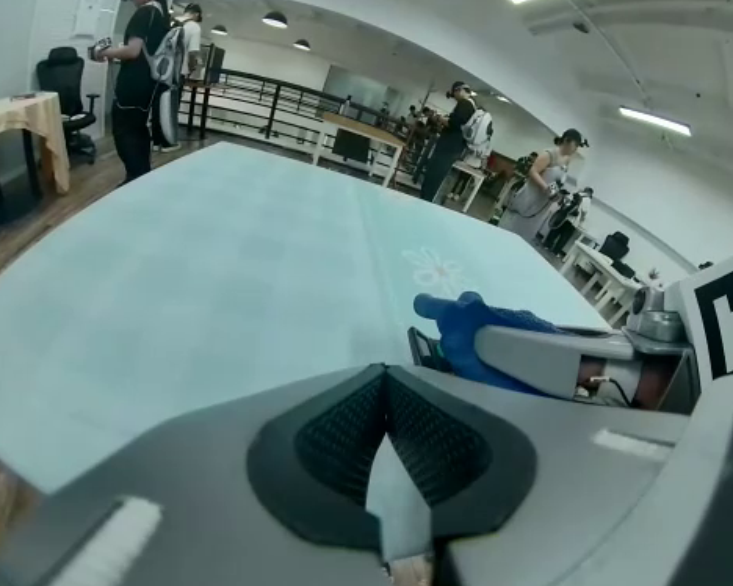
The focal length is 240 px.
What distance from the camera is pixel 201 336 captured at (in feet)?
0.627

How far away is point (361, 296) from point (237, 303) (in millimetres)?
145

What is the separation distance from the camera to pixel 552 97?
102.22 inches

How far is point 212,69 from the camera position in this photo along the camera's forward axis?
1.657 metres

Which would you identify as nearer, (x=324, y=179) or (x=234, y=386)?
(x=234, y=386)

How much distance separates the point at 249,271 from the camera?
10.42 inches

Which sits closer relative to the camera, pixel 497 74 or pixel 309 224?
pixel 309 224

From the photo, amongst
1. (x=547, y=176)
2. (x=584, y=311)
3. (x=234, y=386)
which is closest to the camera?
(x=234, y=386)

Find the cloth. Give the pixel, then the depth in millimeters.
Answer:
[461,339], 174 millimeters

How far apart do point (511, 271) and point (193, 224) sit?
0.679 metres

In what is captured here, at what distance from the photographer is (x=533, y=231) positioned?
2.011 meters

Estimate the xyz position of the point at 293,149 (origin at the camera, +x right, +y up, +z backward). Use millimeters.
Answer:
(-1139, 2113, -3068)

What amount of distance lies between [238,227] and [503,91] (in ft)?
15.095

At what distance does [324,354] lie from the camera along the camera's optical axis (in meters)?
0.226

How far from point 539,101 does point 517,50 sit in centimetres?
100.9

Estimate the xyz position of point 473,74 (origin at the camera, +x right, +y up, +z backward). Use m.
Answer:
(1.638, 3.316, -2.448)

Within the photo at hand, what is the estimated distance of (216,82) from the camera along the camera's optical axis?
2.013m

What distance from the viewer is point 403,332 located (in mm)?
280
